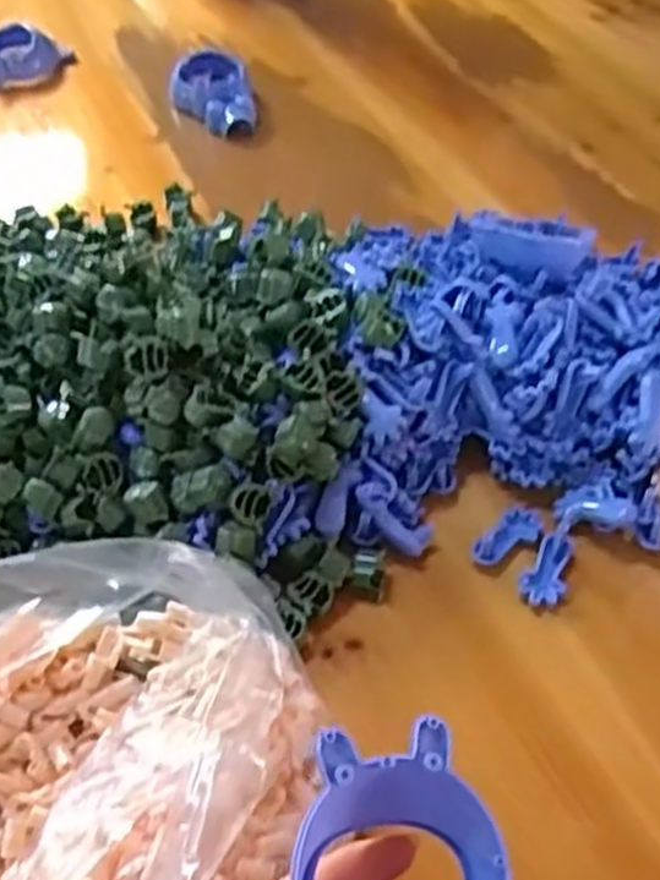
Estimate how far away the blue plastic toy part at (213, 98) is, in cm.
67.0
